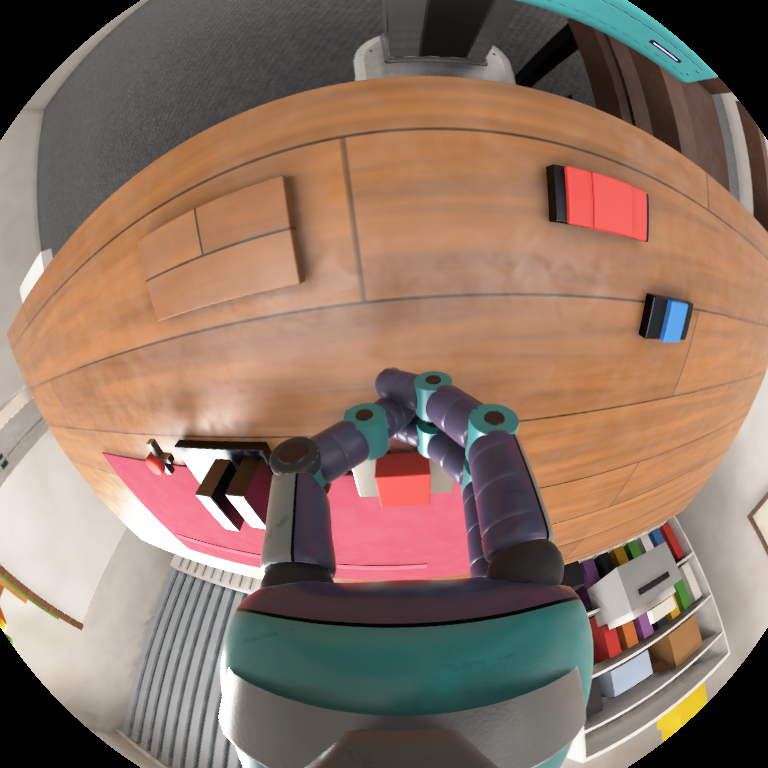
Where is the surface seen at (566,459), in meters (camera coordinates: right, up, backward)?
(0.252, -0.104, -0.311)

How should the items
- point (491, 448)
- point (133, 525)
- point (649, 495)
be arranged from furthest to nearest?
point (133, 525), point (649, 495), point (491, 448)

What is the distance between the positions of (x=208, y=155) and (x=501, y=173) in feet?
0.805

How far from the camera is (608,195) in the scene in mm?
131

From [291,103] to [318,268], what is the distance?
0.496ft

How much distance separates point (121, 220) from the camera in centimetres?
15.9

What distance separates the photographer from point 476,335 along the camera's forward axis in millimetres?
228

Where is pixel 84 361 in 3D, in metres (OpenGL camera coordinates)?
(-0.491, 0.037, -0.253)

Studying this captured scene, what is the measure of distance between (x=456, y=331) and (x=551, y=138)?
0.654 ft

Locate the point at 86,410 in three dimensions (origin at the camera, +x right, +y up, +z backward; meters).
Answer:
(-0.596, -0.053, -0.312)

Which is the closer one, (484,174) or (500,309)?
(484,174)

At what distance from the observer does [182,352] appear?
24.4 cm

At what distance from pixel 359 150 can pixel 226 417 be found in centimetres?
30.5

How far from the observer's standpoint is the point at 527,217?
0.561 ft

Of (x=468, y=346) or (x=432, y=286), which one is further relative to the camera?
(x=468, y=346)

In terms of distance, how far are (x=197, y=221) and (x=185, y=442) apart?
28.9 cm

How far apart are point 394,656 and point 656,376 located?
424mm

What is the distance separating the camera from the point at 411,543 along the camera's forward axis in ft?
1.354

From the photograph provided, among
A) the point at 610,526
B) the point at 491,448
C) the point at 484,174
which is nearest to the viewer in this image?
the point at 491,448

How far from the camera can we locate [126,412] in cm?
30.1

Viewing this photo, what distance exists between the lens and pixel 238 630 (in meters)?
0.029

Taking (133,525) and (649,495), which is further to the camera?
(133,525)

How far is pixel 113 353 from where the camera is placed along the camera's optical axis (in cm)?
24.6
